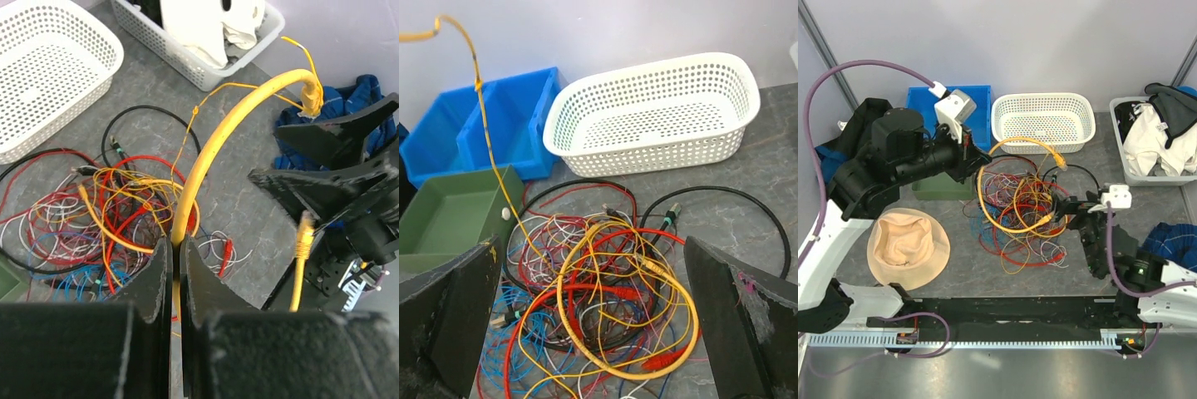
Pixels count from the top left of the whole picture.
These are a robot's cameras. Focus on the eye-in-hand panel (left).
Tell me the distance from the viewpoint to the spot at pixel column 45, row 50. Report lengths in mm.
665 mm
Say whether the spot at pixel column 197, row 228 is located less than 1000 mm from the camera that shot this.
yep
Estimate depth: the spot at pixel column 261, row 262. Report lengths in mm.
613 mm
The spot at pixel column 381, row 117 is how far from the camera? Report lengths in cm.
32.4 cm
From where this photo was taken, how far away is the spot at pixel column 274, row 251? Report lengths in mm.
628 mm
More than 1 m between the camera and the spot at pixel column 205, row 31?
nope
